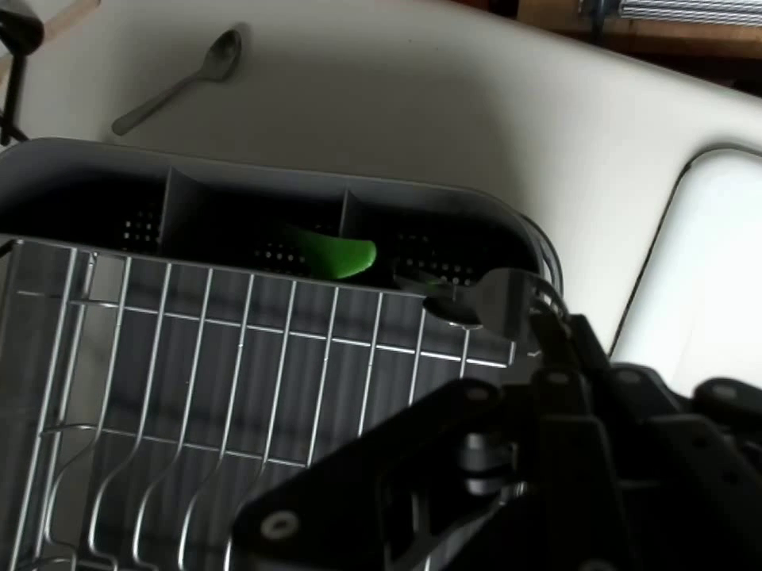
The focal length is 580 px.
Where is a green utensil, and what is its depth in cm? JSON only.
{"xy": [344, 255], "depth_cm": 27.9}
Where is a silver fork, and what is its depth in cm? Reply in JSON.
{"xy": [509, 296], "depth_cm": 20.8}
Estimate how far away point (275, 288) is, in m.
0.403
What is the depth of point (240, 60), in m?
0.467
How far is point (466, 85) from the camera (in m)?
0.443
